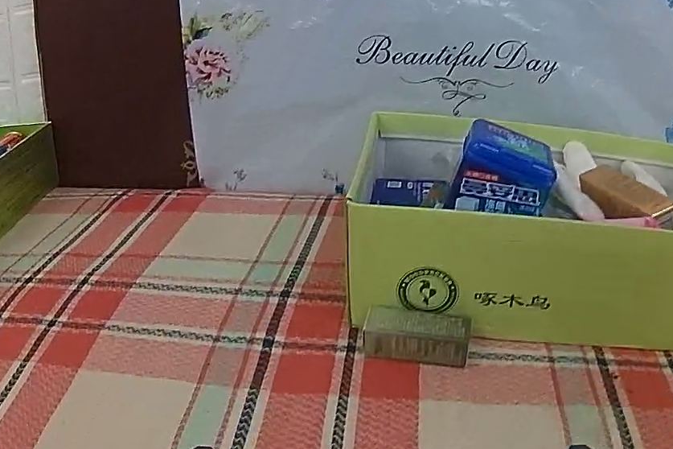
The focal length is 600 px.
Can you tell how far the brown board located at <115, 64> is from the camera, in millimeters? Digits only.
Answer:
483
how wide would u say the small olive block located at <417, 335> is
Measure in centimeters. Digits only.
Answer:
3
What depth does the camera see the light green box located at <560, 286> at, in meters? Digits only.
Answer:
0.33
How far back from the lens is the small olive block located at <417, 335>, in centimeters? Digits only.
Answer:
33
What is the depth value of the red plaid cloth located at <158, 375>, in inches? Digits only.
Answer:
13
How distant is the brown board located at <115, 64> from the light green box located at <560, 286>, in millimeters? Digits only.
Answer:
440
